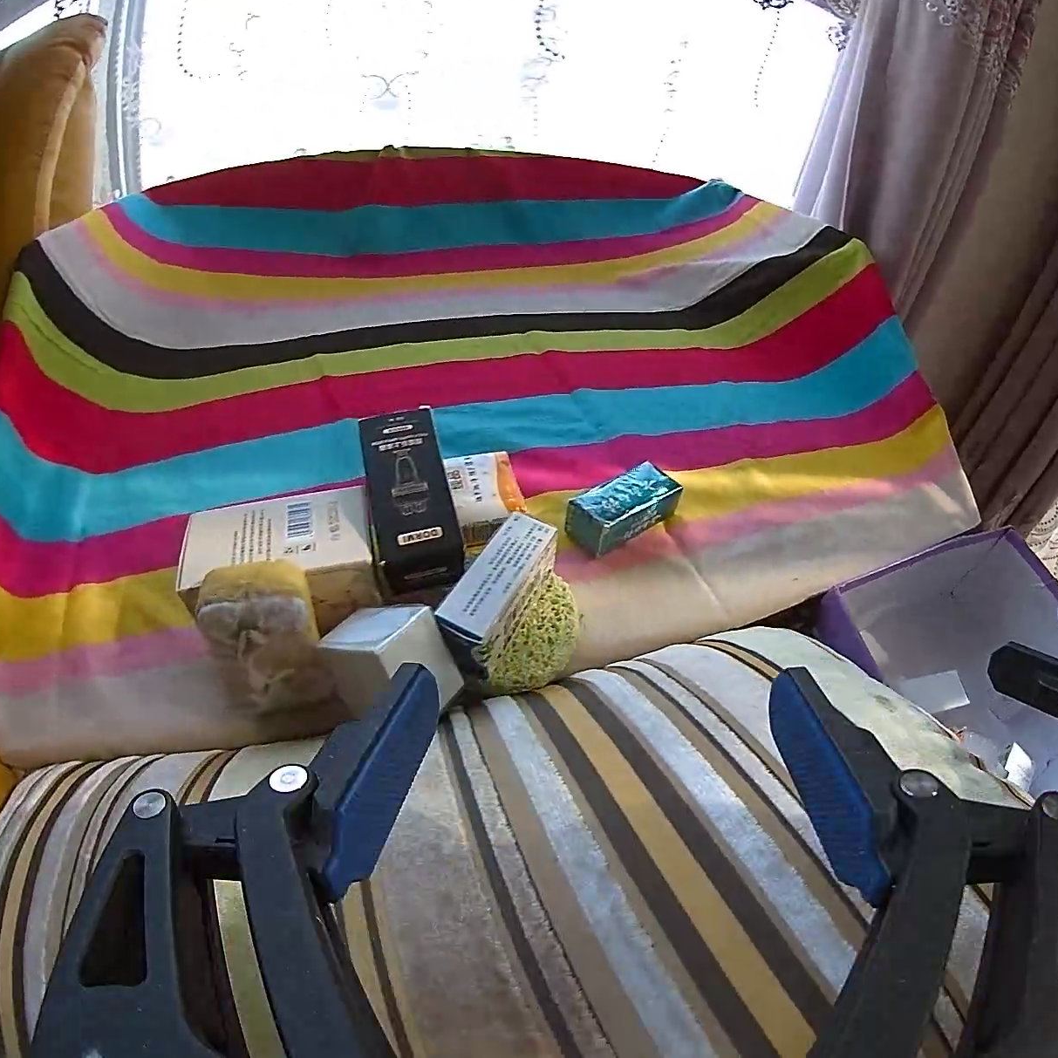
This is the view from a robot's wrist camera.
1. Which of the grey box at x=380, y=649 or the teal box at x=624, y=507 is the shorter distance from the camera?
The grey box
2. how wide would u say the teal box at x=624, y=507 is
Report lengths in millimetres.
36 millimetres
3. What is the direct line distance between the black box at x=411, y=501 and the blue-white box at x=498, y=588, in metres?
0.057 metres
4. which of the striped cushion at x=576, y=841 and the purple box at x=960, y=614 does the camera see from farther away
The purple box
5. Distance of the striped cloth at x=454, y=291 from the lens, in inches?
20.8 inches
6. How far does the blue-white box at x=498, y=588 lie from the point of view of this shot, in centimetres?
22.4 centimetres
